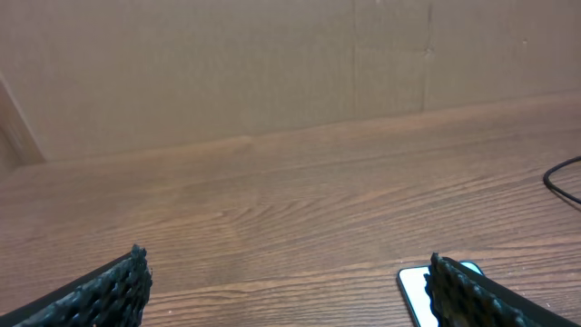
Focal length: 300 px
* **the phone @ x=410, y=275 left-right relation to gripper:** right
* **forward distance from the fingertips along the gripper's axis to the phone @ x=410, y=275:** 5.2 in
